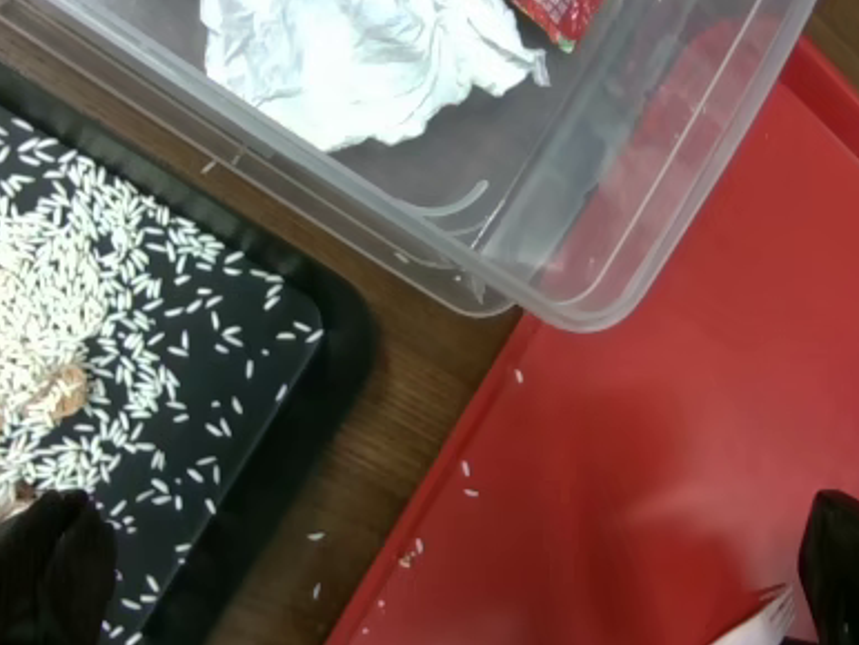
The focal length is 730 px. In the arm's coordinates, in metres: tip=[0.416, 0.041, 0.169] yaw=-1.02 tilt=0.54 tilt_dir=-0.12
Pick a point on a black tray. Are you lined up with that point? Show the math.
Black tray: at (319, 370)
Spot straight below the gripper: (283, 345)
Gap right in the picture ~ 0.013 m
Gap up in the picture ~ -0.009 m
Picture right, in the arm's axes = (cos(yaw), sin(yaw)) = (cos(-1.02), sin(-1.02)) = (0.523, -0.852)
Picture up, in the arm's axes = (-sin(yaw), cos(yaw)) = (0.852, 0.523)
Move = gap right * picture right + gap up * picture up = 0.013 * (0.523, -0.852) + (-0.009) * (0.852, 0.523) = (-0.001, -0.016) m
Goal = tip + move = (0.416, 0.041) + (-0.001, -0.016) = (0.415, 0.025) m
Distance to move = sqrt((-0.001)**2 + (-0.016)**2) = 0.016 m
Lined up (within 0.02 m)? 0.016 < 0.02, so yes
